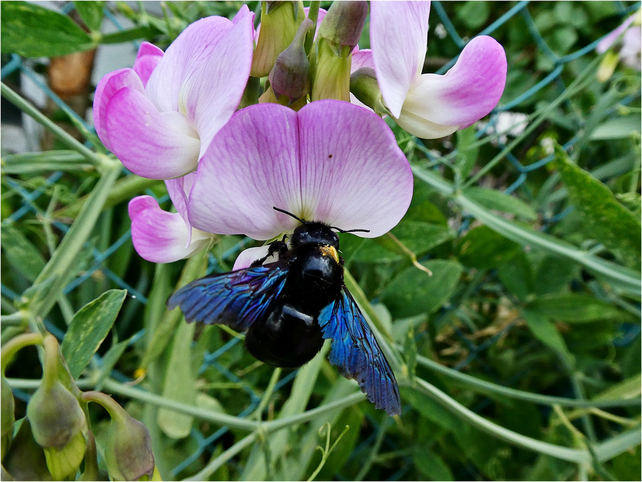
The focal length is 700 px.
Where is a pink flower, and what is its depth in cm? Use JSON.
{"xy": [300, 173], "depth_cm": 10.1}
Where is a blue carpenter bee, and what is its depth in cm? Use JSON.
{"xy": [296, 311], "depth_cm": 11.0}
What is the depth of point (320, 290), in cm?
10.9
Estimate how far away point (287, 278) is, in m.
0.11
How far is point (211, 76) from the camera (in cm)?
9.7
